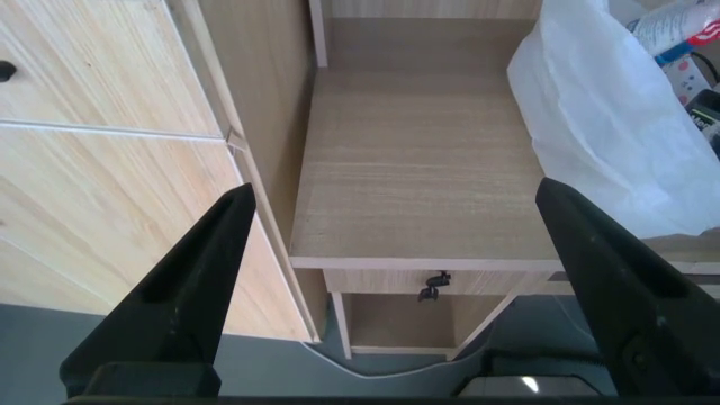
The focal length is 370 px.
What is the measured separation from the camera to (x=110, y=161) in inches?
15.35

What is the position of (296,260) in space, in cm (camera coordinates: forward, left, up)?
(40.4, 6.3, -5.3)

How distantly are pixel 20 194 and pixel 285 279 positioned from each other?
36.3cm

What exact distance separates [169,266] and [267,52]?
36.1 centimetres

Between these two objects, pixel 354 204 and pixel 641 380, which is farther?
pixel 354 204

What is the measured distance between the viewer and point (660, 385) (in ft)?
0.24

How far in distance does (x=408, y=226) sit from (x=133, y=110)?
0.29 m

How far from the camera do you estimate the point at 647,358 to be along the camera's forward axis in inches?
3.09

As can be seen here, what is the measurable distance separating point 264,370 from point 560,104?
36.53 inches

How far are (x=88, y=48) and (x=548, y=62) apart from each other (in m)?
0.45

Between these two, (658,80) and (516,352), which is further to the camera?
(516,352)

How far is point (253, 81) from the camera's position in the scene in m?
0.37

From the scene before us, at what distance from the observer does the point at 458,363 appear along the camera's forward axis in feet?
3.27

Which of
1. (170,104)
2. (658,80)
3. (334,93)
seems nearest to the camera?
(170,104)

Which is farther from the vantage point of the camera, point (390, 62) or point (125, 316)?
point (390, 62)

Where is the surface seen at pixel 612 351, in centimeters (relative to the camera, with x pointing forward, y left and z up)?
(9.1, -6.3, -3.4)

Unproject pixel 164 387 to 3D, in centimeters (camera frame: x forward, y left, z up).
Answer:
(6.5, 3.3, -3.0)

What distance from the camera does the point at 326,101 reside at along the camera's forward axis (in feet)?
1.73

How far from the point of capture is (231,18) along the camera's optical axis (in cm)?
30.8

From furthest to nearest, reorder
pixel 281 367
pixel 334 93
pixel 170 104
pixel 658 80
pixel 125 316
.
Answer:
pixel 281 367 → pixel 334 93 → pixel 658 80 → pixel 170 104 → pixel 125 316

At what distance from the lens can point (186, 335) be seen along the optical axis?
82mm

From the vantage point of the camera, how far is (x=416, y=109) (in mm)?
520

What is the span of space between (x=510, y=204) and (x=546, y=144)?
0.10m
